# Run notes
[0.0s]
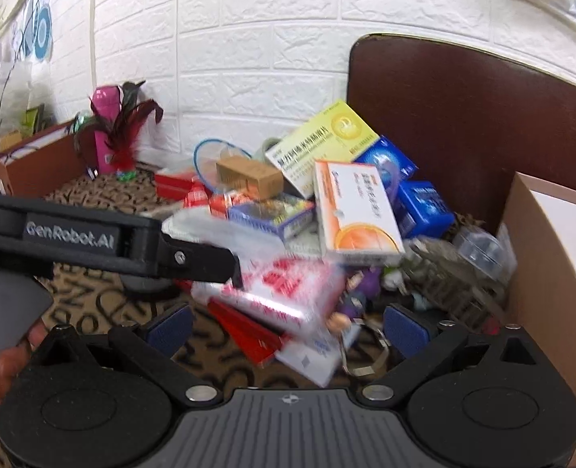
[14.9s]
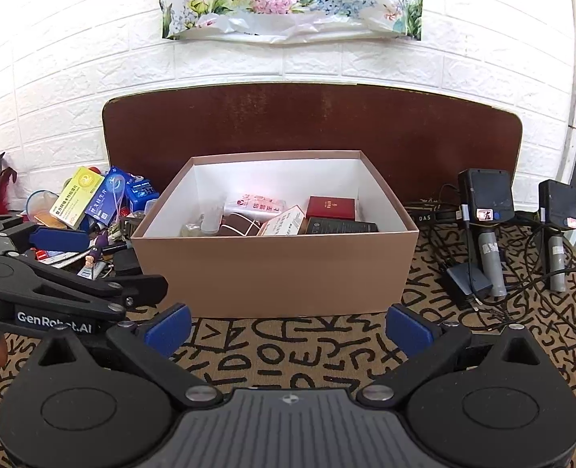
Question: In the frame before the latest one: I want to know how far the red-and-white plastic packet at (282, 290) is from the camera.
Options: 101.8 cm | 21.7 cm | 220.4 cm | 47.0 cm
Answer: 21.7 cm

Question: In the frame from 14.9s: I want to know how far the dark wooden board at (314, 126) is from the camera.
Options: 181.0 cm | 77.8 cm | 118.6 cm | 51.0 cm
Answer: 51.0 cm

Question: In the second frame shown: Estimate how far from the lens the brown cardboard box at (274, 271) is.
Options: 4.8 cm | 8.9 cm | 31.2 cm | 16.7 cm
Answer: 31.2 cm

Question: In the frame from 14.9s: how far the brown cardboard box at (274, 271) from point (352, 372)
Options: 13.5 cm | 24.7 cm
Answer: 13.5 cm

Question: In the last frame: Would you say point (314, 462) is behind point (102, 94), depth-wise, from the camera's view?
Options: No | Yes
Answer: No

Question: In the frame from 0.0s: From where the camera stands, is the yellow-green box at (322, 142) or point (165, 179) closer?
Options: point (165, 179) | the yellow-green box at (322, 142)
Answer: the yellow-green box at (322, 142)

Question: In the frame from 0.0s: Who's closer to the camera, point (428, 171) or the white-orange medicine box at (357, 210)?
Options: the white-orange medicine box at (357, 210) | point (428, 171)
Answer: the white-orange medicine box at (357, 210)

